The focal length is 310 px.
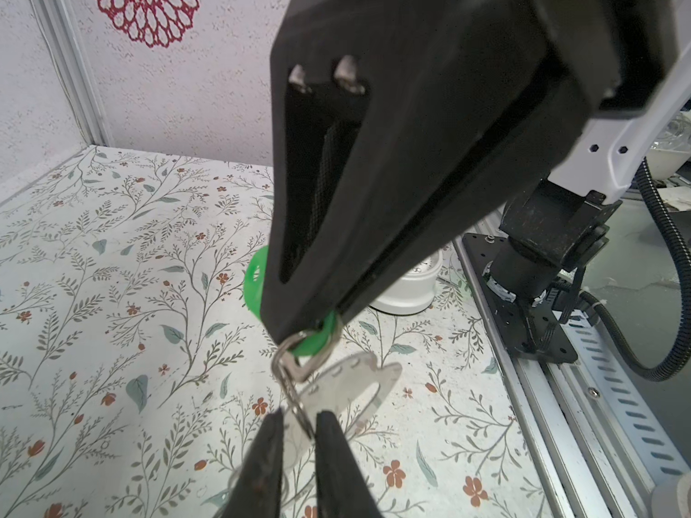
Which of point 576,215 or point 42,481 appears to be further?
point 576,215

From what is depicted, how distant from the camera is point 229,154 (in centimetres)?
64.9

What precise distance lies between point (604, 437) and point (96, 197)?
2.290ft

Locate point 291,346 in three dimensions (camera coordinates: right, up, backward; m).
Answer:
(-0.015, -0.022, -0.080)

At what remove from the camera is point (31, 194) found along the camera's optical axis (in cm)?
43.0

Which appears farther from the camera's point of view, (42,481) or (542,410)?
(542,410)

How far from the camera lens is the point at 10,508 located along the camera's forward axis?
0.189m

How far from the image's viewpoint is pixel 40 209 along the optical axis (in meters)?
0.409

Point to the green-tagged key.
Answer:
(255, 285)

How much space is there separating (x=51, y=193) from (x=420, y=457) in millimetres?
628

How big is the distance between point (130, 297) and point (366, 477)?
0.304 m

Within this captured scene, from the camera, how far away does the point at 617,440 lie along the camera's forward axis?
322mm

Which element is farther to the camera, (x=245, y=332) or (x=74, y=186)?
(x=74, y=186)

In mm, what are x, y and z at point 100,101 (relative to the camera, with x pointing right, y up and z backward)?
(-518, 314, -573)

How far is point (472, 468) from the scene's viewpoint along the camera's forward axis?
0.915ft

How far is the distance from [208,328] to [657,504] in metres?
0.404

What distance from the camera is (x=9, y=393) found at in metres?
0.236

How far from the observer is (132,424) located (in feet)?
0.798
